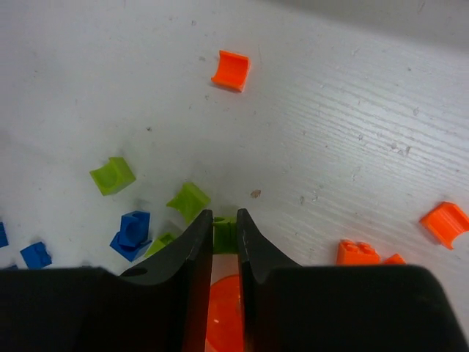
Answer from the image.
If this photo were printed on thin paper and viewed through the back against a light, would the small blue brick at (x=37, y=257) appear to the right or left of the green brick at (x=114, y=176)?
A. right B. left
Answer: A
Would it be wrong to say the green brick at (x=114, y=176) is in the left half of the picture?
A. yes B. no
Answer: B
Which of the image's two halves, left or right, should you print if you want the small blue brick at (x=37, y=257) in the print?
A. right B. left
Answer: B
